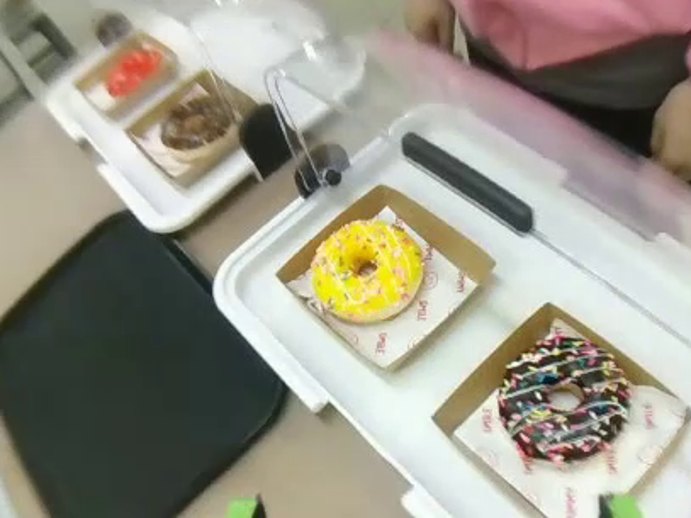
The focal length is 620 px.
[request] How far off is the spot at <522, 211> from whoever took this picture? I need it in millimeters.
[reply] approximately 295 mm
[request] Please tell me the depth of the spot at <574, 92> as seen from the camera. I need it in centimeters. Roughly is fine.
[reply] approximately 64 cm
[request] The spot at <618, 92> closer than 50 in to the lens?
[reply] yes
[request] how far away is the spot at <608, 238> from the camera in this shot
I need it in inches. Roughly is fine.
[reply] approximately 11 in
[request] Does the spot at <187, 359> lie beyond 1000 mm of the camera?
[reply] no
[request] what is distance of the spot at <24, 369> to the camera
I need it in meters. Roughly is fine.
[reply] approximately 0.60 m
